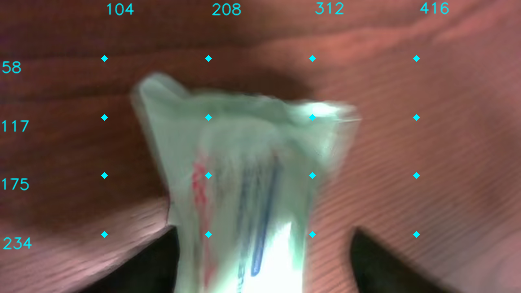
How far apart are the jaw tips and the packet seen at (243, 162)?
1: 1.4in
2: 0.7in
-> 1
